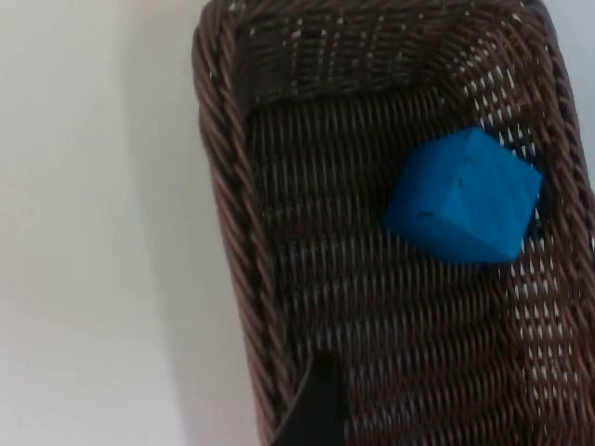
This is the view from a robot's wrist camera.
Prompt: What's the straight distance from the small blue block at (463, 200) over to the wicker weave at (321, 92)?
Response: Approximately 9.8 cm.

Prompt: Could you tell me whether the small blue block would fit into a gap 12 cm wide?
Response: Yes.

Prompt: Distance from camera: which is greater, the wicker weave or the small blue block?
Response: The wicker weave.

